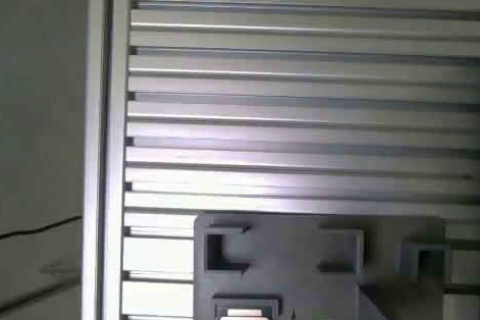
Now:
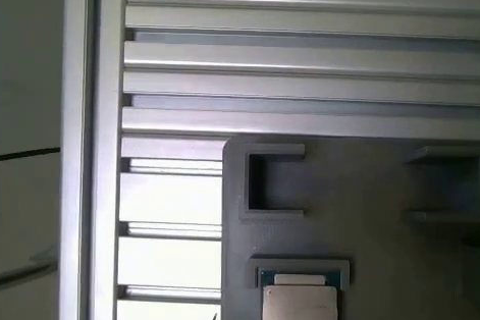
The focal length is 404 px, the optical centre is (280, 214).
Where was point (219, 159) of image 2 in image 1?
[191, 227]
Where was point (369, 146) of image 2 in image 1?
[294, 220]
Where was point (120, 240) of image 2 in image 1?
[123, 283]
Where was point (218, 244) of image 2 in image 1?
[191, 286]
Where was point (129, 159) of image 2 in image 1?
[130, 227]
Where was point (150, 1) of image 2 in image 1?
[143, 118]
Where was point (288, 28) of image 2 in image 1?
[239, 137]
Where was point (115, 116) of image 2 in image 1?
[120, 198]
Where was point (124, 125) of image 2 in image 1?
[126, 204]
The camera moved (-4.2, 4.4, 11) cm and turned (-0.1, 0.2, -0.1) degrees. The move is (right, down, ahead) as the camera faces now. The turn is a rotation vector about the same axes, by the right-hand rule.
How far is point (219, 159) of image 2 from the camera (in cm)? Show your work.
In image 1: (191, 227)
Lens distortion: small
Corrected for the turn = (191, 227) rotated by (0.1, -0.2, 0.1) degrees = (190, 226)
Parallax in y = 226 − 159 = 67 px
Pixels from centre = 226 − 214 = 12 px
Depth = (focal length × move down − pixels from centre × move ahead) ÷ parallax = (404 × 4.4 − 12 × 11) ÷ 67 = (1777.6 − 132) ÷ 67 = 1645.6 ÷ 67 = 24.6 cm
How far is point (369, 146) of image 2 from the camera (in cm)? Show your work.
In image 1: (294, 220)
Lens distortion: small
Corrected for the turn = (294, 220) rotated by (0.1, -0.2, 0.1) degrees = (293, 219)
Parallax in x = 293 − 369 = -76 px
Pixels from centre = 293 − 280 = 13 px
Depth = (focal length × move right − pixels from centre × move ahead) ÷ parallax = (404 × (-4.2) − 13 × 11) ÷ (-76) = (-1696.8 − 143) ÷ (-76) = -1839.8 ÷ (-76) = 24.2 cm
